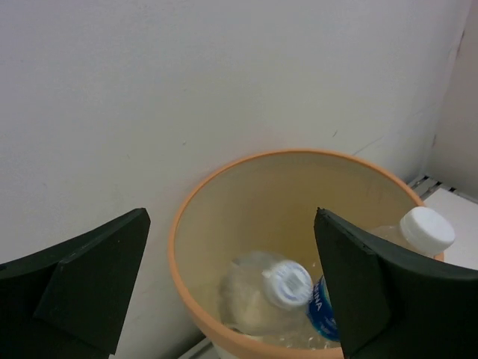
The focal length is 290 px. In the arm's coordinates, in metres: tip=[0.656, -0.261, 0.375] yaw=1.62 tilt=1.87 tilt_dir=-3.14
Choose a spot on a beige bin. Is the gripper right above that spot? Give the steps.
Beige bin: at (258, 203)
Going straight down, the gripper lands at: (255, 335)
Gap right in the image ≈ 0.008 m
Gap up in the image ≈ 0.189 m
Image right, in the arm's axes = (cos(yaw), sin(yaw)) = (cos(1.62), sin(1.62)) = (-0.049, 0.999)
Image up, in the arm's axes = (-sin(yaw), cos(yaw)) = (-0.999, -0.049)
Move = gap right * image right + gap up * image up = 0.008 * (-0.049, 0.999) + 0.189 * (-0.999, -0.049) = (-0.189, -0.001) m
New position = tip + move = (0.656, -0.261) + (-0.189, -0.001) = (0.467, -0.262) m
Length of the move = sqrt((-0.189)^2 + (-0.001)^2) = 0.189 m
Lined up (within 0.02 m)? 0.189 >= 0.02, so no
